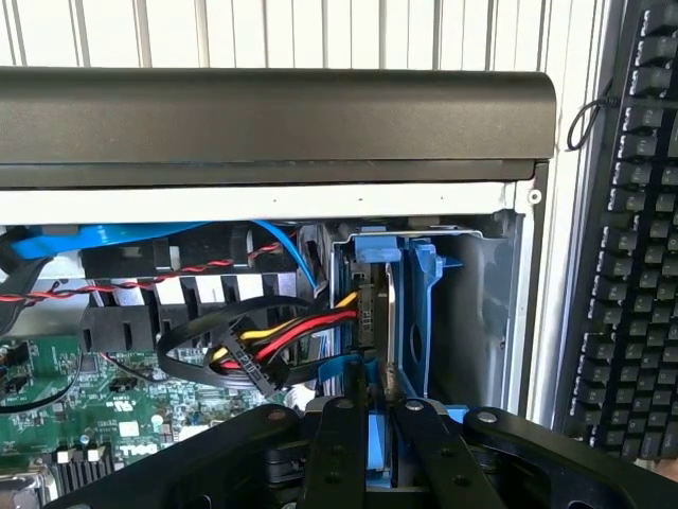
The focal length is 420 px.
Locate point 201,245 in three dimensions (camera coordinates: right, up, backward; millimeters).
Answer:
(-66, 6, -200)

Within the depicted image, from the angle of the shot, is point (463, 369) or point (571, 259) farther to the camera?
point (571, 259)

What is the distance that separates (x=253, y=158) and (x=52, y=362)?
0.264 m

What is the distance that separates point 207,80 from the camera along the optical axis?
13.2 centimetres

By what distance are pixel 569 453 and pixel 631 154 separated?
0.284 m

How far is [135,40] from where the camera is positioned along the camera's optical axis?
0.280 metres

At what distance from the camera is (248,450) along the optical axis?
89mm

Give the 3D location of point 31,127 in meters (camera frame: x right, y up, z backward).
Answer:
(-0.094, 0.040, -0.126)

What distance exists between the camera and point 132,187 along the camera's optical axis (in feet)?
0.440

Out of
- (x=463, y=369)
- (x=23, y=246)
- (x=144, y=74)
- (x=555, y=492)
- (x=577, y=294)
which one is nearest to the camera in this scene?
(x=555, y=492)

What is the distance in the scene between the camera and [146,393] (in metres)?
0.308

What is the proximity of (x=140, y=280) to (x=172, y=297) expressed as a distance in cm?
1.8

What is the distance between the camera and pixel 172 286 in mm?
213

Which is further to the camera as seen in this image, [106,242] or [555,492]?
[106,242]

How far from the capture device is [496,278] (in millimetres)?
183

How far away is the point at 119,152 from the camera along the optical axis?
0.129 metres

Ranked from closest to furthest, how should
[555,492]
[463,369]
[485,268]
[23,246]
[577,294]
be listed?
[555,492] < [23,246] < [485,268] < [463,369] < [577,294]

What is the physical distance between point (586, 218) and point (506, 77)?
235 millimetres

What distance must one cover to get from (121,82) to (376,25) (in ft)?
0.710

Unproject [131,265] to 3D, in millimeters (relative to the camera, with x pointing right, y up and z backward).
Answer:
(-101, -3, -203)

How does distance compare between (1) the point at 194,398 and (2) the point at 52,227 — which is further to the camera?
(1) the point at 194,398

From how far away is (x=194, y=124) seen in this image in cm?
13.0

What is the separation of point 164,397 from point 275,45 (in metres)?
0.267
